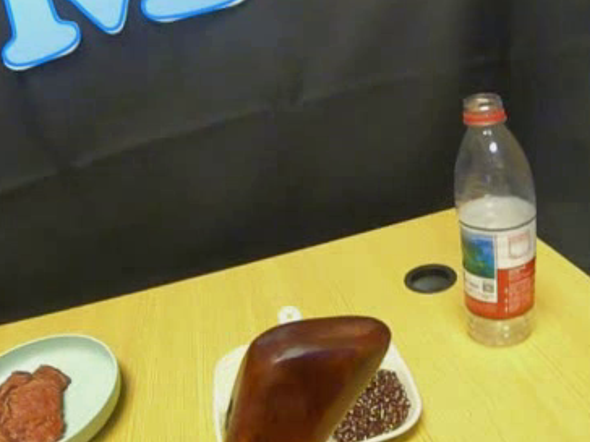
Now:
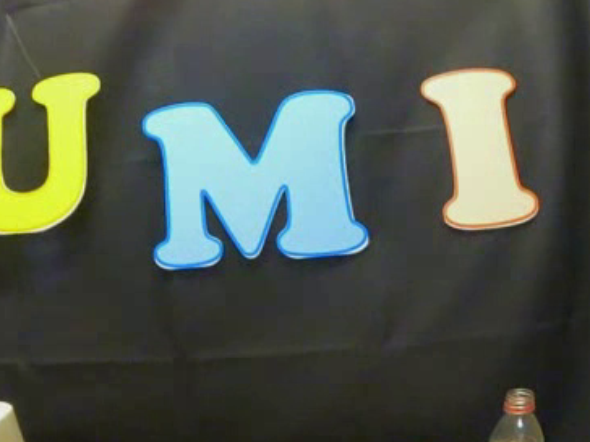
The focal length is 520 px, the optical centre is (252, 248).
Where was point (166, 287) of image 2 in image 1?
[26, 92]
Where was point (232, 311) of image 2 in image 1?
[108, 99]
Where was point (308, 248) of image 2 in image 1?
[180, 7]
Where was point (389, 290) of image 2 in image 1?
[288, 39]
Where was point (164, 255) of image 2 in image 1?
[14, 54]
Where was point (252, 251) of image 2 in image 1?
[114, 25]
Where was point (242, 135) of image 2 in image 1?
out of view
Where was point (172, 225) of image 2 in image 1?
[17, 21]
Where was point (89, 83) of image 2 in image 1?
out of view
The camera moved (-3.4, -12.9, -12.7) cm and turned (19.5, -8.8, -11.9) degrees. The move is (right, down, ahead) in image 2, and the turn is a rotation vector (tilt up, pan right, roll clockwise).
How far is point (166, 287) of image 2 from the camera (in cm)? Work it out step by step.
Match in image 1: (26, 92)
Lens distortion: too large to triangulate
Estimated depth ~ 85.5 cm
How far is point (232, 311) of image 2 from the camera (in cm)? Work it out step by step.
Match in image 1: (108, 99)
Lens distortion: too large to triangulate
Estimated depth ~ 83.9 cm
